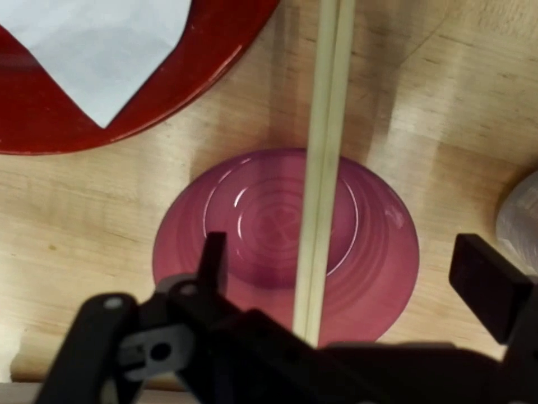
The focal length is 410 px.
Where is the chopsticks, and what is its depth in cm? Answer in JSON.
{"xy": [324, 151], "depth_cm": 15.3}
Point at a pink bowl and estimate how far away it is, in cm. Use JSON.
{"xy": [376, 280], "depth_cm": 20.9}
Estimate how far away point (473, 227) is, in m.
0.227
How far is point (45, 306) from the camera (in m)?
0.248
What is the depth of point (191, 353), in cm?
11.5
